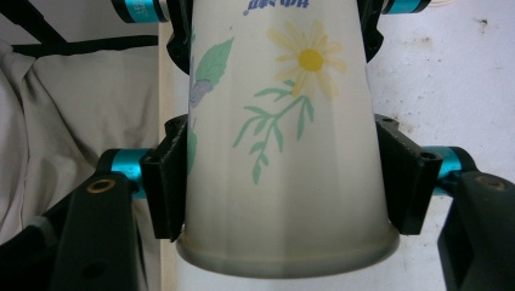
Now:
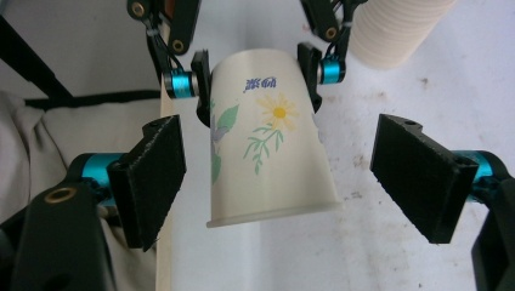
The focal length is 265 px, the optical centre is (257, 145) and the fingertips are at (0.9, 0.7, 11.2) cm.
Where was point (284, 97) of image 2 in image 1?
[323, 30]
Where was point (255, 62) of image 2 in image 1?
out of view
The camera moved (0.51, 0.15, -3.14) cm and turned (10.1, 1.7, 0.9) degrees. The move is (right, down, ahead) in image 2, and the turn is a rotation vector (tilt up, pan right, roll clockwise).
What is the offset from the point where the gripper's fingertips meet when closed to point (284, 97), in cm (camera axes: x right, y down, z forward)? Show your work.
In image 1: (323, 30)
Lens distortion: small
Without the rotation = (323, 30) rotated by (-10.1, -1.7, -0.9) degrees = (310, 82)
Parallax in x = 310 − 284 = 26 px
Pixels from centre = 310 − 257 = 53 px
Depth = (focal length × move right − pixels from centre × move ahead) / parallax = (265 × 0.51 − 53 × (-3.14)) / 26 = (135.15 − (-166.42)) / 26 = 301.57 / 26 = 11.6 cm
Right of the camera = (x − centre x) × depth / focal length = (284 − 257) × 11.6 / 265 = 1.2 cm
Down from the camera = (y − centre y) × depth / focal length = (97 − 145) × 11.6 / 265 = -2.1 cm
Offset = (right, down, depth) − fingertips = (1.2, -2.1, 11.6) − (0.9, 0.7, 11.2) = (0.3, -2.8, 0.4) cm
Between the fingers? no
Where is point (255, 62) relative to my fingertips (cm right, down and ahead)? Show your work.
In image 1: out of view, so can't triangulate
Depth by eye ≈ 12.3 cm
Right of the camera = (x − centre x) × depth / focal length = (255 − 257) × 12.3 / 265 = -0.1 cm
Down from the camera = (y − centre y) × depth / focal length = (62 − 145) × 12.3 / 265 = -3.9 cm
Offset = (right, down, depth) − fingertips = (-0.1, -3.9, 12.3) − (0.9, 0.7, 11.2) = (-1.0, -4.6, 1.1) cm
Between the fingers? no
